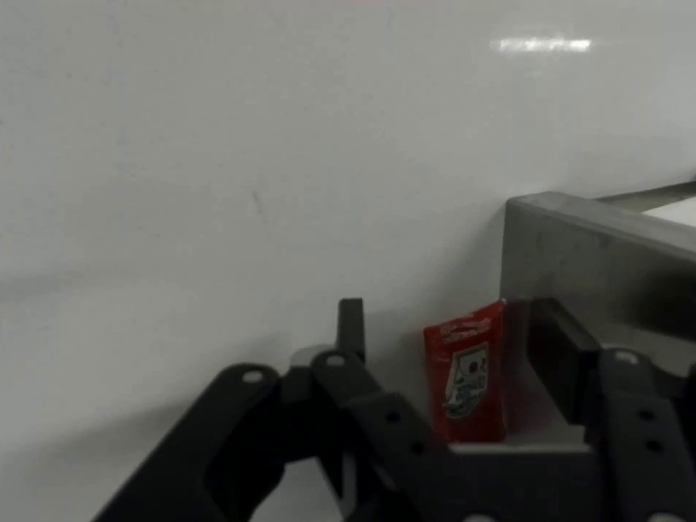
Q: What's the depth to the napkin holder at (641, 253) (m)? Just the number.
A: 0.152
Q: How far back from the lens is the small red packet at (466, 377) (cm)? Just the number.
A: 21.2
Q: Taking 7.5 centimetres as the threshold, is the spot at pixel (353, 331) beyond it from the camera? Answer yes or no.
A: yes
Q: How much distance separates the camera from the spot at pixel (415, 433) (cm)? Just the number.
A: 9.1
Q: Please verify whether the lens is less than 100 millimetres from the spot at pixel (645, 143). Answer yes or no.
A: no
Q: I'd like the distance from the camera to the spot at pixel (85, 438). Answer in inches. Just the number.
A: 6.7
